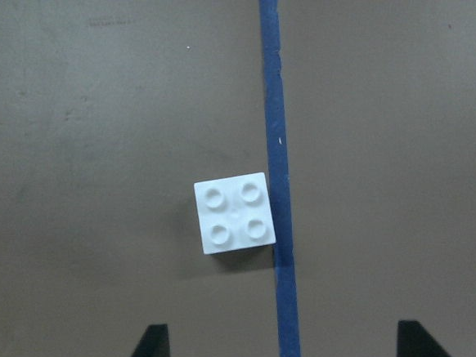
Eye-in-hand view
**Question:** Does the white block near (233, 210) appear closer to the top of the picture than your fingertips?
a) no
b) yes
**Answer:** b

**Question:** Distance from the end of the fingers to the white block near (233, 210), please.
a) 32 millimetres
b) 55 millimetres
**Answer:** b

